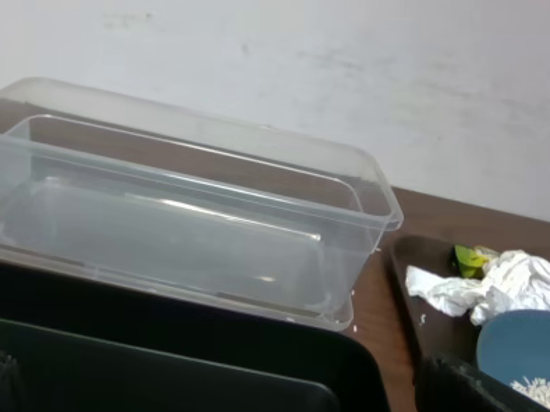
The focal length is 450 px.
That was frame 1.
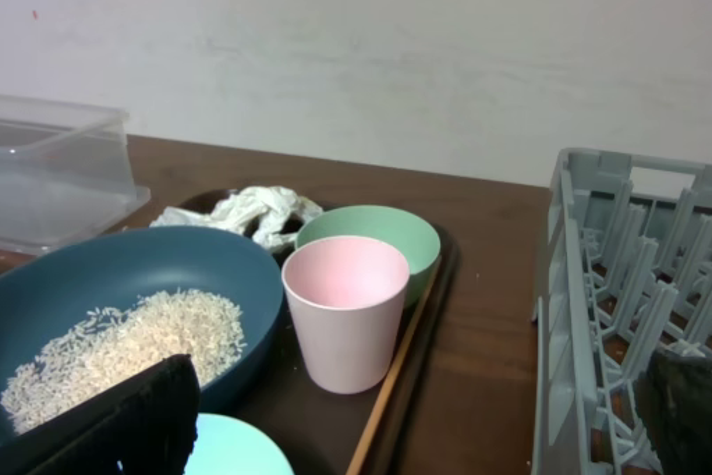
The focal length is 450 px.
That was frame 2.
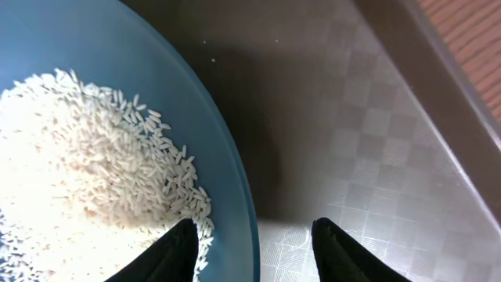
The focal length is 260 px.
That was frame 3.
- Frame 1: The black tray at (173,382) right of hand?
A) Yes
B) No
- B
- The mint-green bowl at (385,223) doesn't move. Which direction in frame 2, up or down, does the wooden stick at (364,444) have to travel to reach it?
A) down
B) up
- B
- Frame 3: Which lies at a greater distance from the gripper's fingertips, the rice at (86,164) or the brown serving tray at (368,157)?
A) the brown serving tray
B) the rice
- B
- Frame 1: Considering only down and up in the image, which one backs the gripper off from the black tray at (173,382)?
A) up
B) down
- A
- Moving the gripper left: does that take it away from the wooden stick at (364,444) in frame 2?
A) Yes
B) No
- B
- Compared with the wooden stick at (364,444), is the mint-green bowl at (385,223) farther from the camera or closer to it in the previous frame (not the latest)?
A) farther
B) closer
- A
